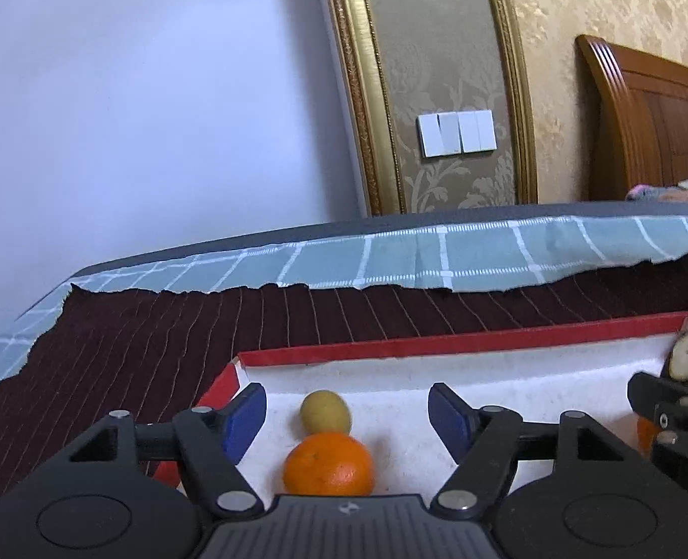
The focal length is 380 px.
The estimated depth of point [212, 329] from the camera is 34cm.
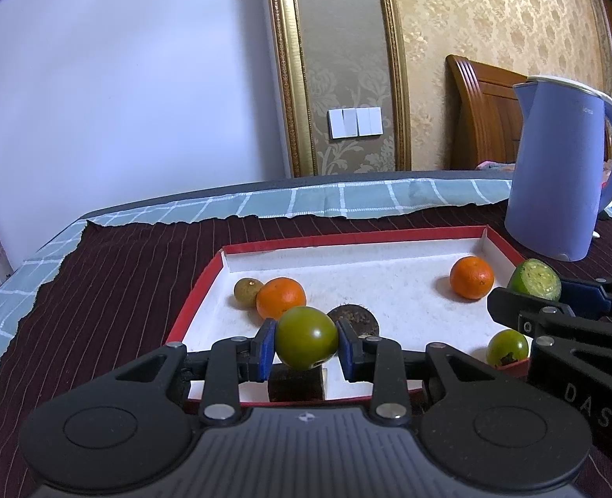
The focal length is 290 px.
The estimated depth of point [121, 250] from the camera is 42cm.
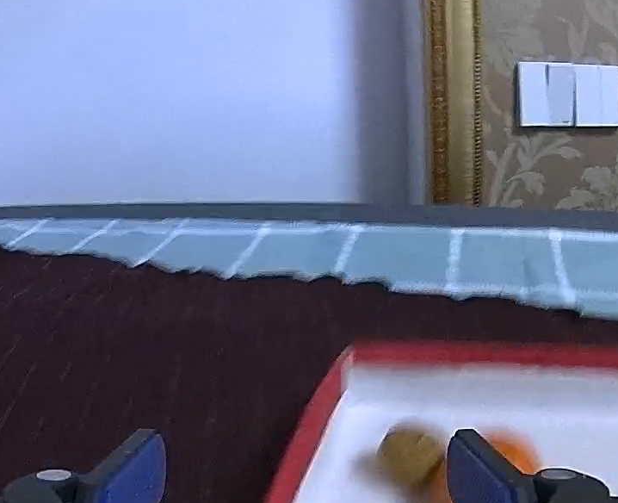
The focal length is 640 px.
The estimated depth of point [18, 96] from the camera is 89cm.
